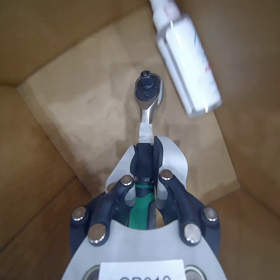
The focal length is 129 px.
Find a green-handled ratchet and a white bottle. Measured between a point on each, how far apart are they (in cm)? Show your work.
Green-handled ratchet: at (148, 90), depth ≈ 12.6 cm
White bottle: at (188, 72), depth ≈ 13.6 cm
Difference in the image plane ≈ 4.9 cm
Depth difference = 13.6 - 12.6 = 1.0 cm
Total distance = √(difference in the image plane² + depth difference²) = √(4.9² + 1.0²) = 5.0 cm
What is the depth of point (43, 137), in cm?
16.2
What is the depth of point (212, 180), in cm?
19.9
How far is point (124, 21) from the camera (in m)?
0.145
